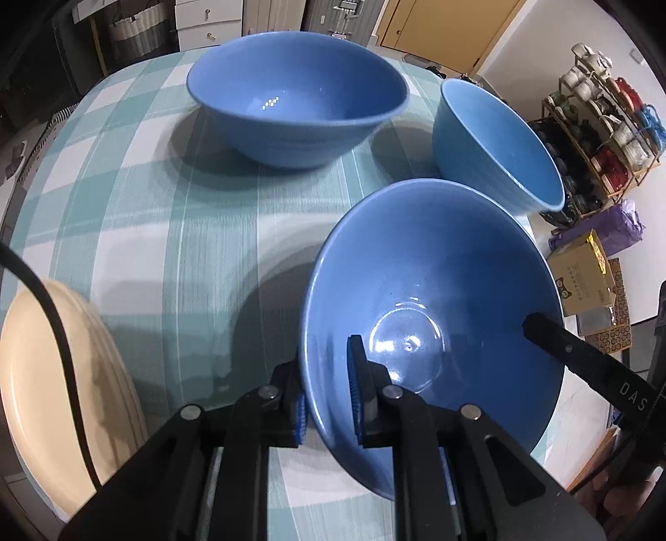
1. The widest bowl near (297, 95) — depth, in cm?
Roughly 21.4 cm.
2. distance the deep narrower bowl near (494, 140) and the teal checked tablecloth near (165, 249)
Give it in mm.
Roughly 372 mm.
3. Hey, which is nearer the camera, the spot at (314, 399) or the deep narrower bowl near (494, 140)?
The spot at (314, 399).
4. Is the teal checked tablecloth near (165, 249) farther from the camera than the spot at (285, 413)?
Yes.
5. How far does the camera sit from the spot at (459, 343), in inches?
Roughly 6.7 in.
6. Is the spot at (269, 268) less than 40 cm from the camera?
Yes.
